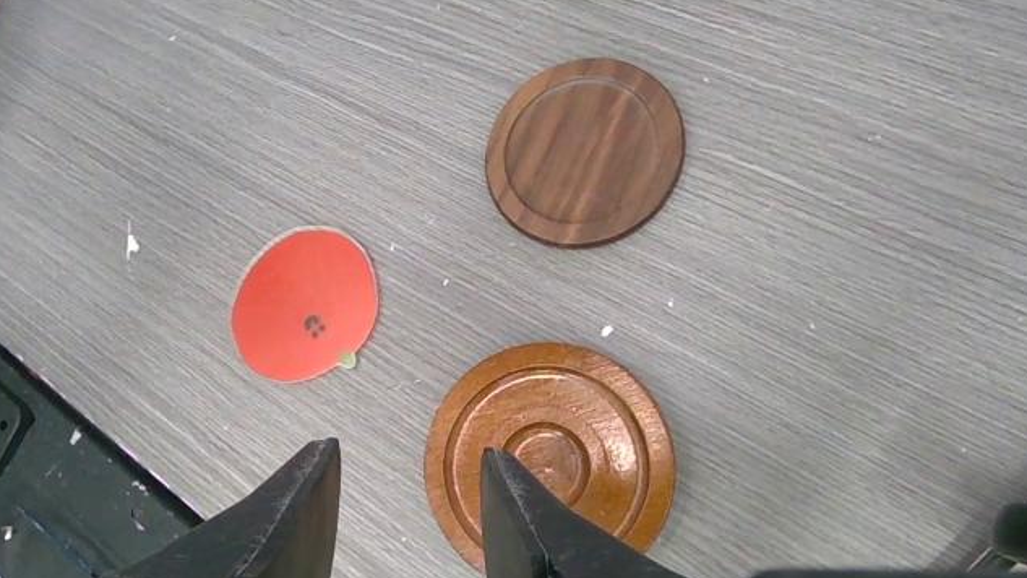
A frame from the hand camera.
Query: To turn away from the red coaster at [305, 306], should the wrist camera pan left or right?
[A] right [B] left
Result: [A] right
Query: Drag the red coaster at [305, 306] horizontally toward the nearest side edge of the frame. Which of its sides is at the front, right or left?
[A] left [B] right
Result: [A] left
